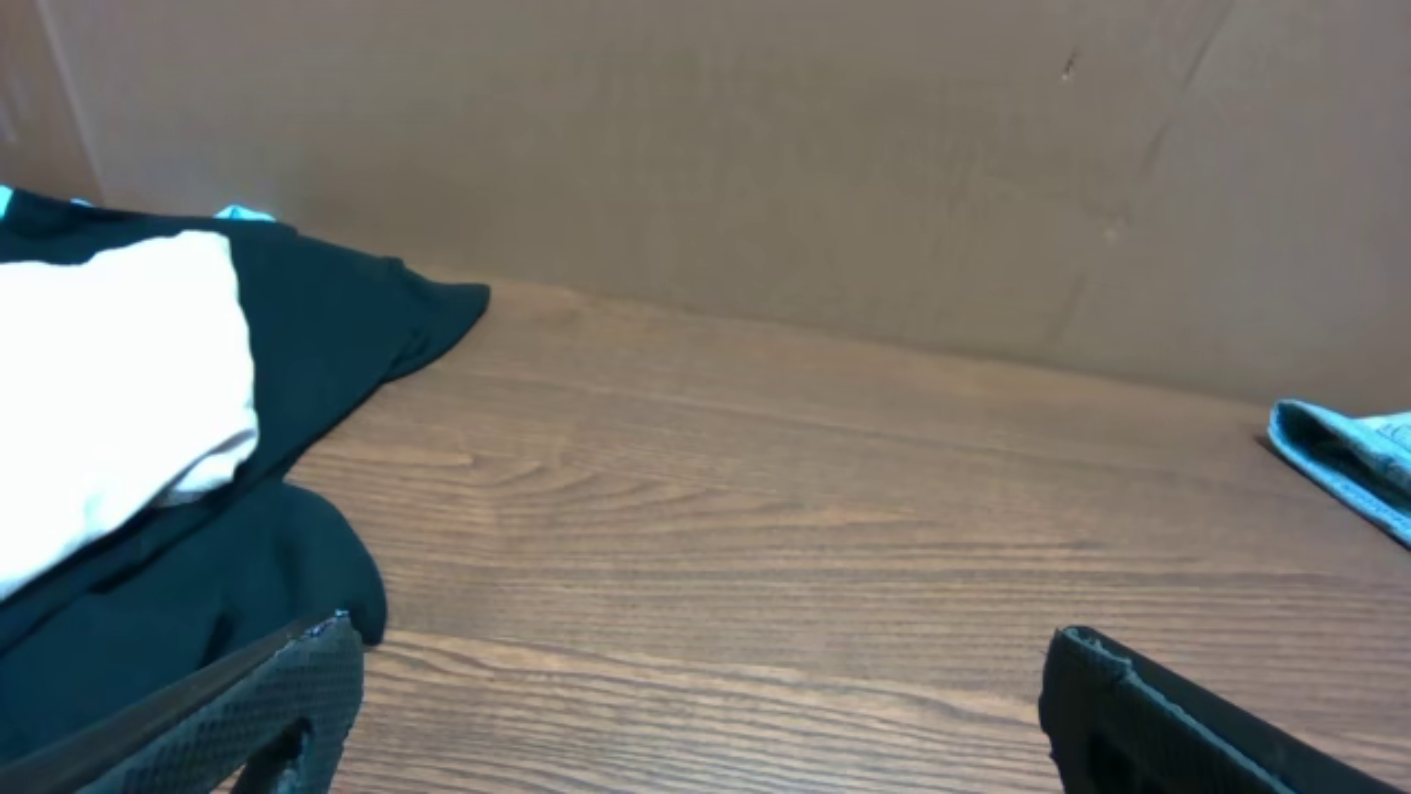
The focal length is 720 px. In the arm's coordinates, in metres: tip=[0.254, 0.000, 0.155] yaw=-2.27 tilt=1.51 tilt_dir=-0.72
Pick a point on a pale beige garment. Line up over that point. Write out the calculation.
Pale beige garment: at (111, 398)
Going straight down, the gripper lands: below the image
Offset right in the image ≈ -0.242 m
Offset up in the image ≈ 0.205 m
Image right, in the arm's axes = (cos(yaw), sin(yaw)) = (cos(-2.27), sin(-2.27)) = (-0.644, -0.765)
Image up, in the arm's axes = (-sin(yaw), cos(yaw)) = (0.765, -0.644)
Move = offset right × image right + offset up × image up = -0.242 × (-0.644, -0.765) + 0.205 × (0.765, -0.644) = (0.313, 0.053) m
Target = tip + move = (0.254, 0.000) + (0.313, 0.053) = (0.567, 0.053) m
Distance to move = √(0.313² + 0.053²) = 0.317 m
Already lined up (within 0.02 m)? 0.317 ≥ 0.02, so no
